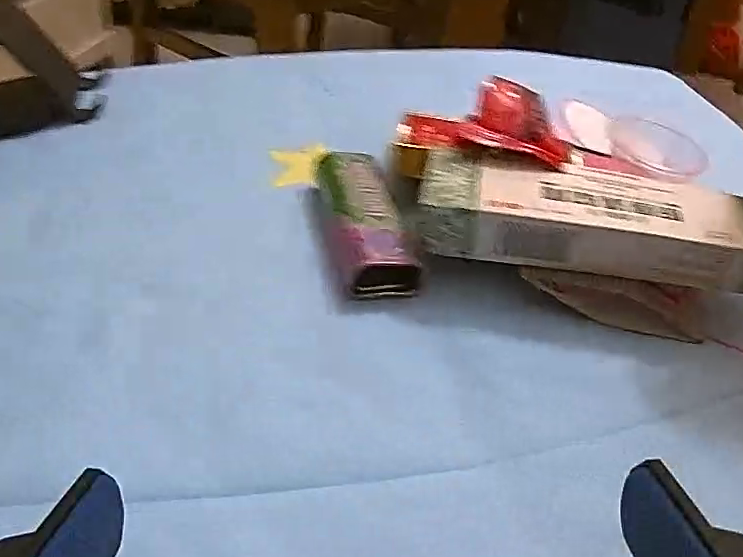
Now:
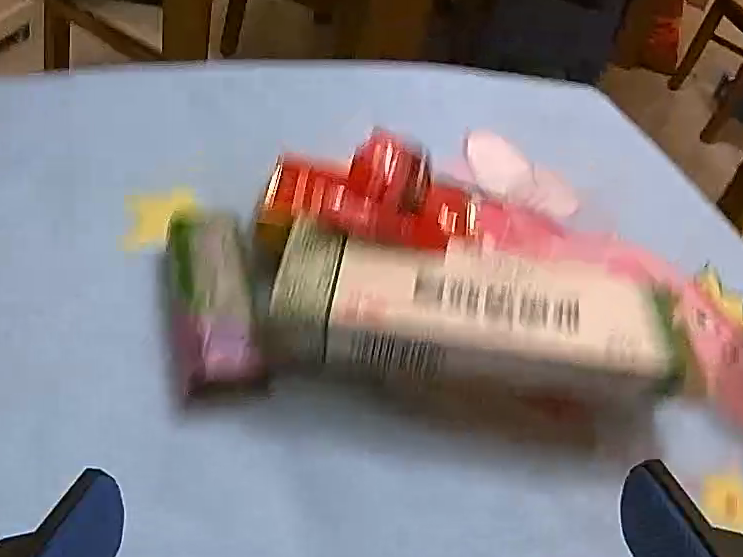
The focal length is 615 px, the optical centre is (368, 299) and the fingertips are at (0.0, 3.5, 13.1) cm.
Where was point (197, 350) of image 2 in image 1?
[355, 251]
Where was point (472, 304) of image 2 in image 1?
[592, 206]
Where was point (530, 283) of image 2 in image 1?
[638, 194]
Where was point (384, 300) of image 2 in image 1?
[518, 202]
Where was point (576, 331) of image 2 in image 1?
[681, 227]
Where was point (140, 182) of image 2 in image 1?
[278, 139]
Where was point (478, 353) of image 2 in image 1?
[602, 242]
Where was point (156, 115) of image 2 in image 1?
[284, 88]
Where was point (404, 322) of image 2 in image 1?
[539, 217]
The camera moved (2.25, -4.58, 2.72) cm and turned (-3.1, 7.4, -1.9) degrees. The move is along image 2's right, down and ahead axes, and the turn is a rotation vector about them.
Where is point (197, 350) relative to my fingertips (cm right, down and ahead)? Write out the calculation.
Same point in image 1: (355, 251)
Lens distortion: small
Corrected for the turn = (355, 251) rotated by (3.1, -7.4, 1.9) degrees = (277, 215)
Shift in y = 215 − 350 = -135 px
Pixels from centre = 215 − 299 = -84 px
Depth = (focal length × move down − pixels from centre × move ahead) / shift = (615 × (-4.58) − (-84) × 2.72) / (-135) = (-2816.7 − (-228.48)) / (-135) = -2588.22 / (-135) = 19.2 cm
Right of the camera ≈ -5.5 cm
Down from the camera ≈ 1.7 cm
From the fingertips = (right, down, depth) − fingertips = (-5.5, 1.7, 19.2) − (0.0, 3.5, 13.1) = (-5.5, -1.8, 6.1) cm
Is that point where the fingertips would close? no
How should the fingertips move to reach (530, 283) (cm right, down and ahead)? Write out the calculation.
Same point in image 1: (638, 194)
Lens distortion: too large to triangulate
Depth by eye ≈ 20.4 cm
Right of the camera = (x − centre x) × depth / focal length = (530 − 368) × 20.4 / 615 = 5.4 cm
Down from the camera = (y − centre y) × depth / focal length = (283 − 299) × 20.4 / 615 = -0.5 cm
From the fingertips = (right, down, depth) − fingertips = (5.4, -0.5, 20.4) − (0.0, 3.5, 13.1) = (5.4, -4.0, 7.3) cm
Is that point where the fingertips would close? no
